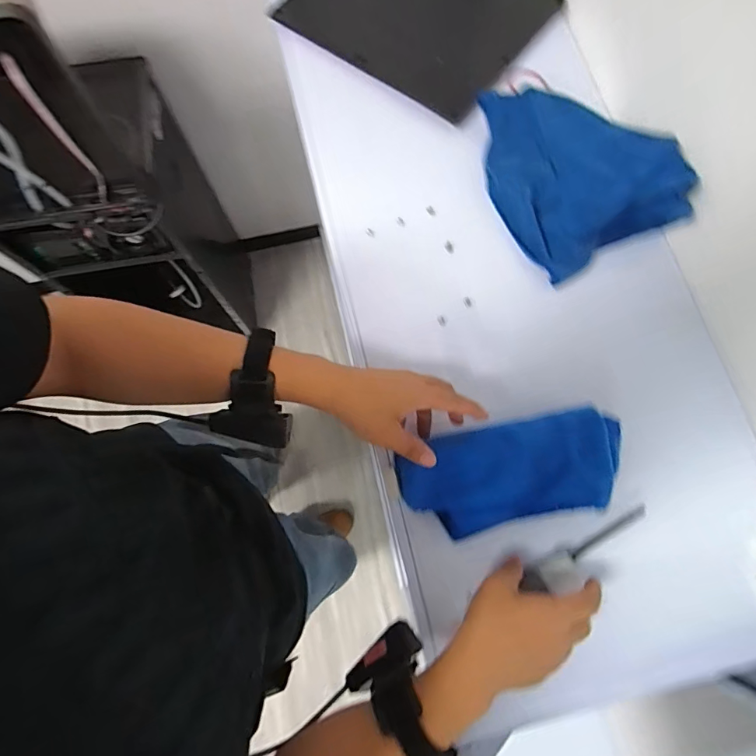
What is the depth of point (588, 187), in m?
0.49
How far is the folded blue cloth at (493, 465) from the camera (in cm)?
43.5
